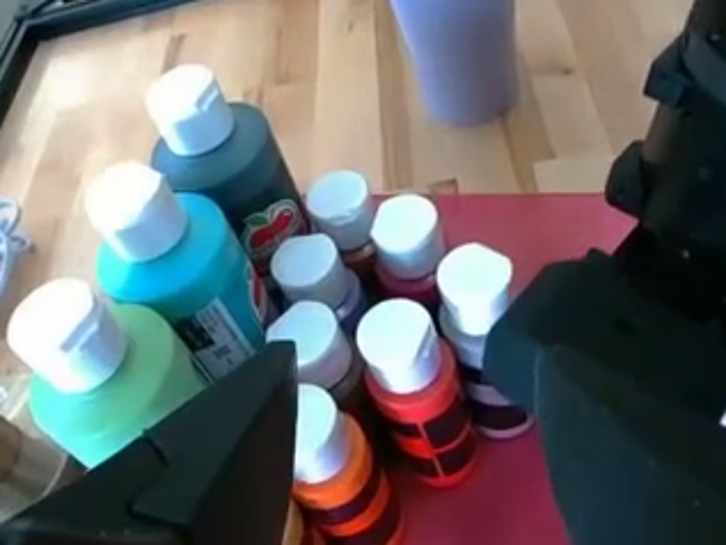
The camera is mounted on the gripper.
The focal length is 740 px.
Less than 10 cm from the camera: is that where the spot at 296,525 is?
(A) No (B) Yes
(A)
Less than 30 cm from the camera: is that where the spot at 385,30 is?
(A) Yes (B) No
(B)
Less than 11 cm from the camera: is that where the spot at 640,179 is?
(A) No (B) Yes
(A)
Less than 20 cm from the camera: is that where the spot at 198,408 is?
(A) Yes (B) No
(A)
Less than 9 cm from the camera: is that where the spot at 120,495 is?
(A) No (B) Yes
(B)
